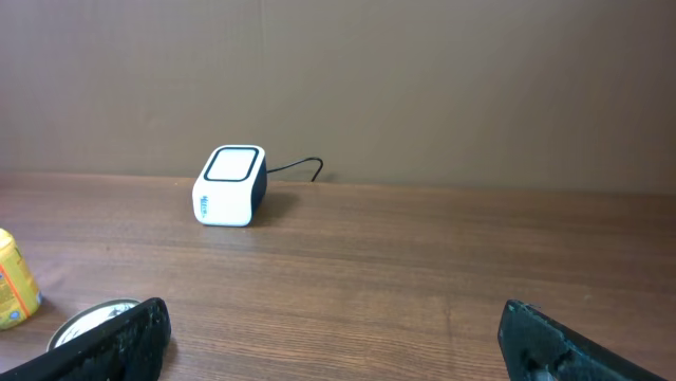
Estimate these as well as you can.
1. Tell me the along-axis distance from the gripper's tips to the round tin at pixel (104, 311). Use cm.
16.3 centimetres
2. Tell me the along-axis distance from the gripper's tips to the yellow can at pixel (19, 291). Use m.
0.191 metres
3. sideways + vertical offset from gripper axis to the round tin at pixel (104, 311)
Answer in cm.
21.2 centimetres left and 15.9 centimetres down
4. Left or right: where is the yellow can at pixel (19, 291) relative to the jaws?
left
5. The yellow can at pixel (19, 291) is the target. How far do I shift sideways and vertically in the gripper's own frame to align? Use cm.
31.5 centimetres left and 16.2 centimetres down
